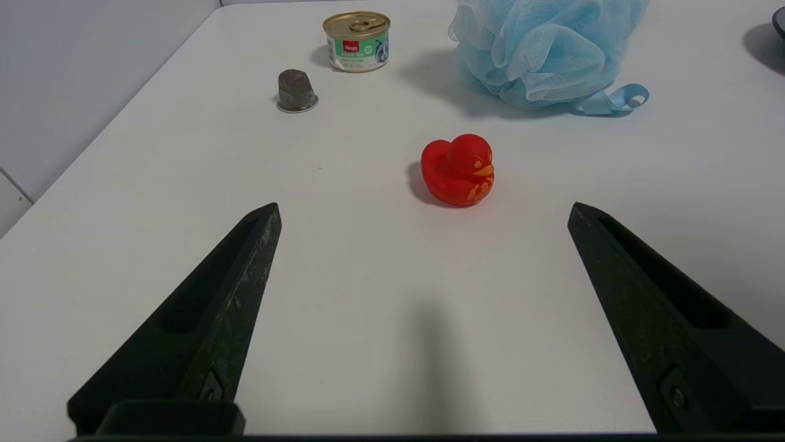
Am I right that the red rubber duck is wider than 3 in? Return a boolean.
Answer:
False
Who's farther from the camera here, the red rubber duck or the small gold-lidded can? Answer in a sentence.
Answer:
The small gold-lidded can is the farther one.
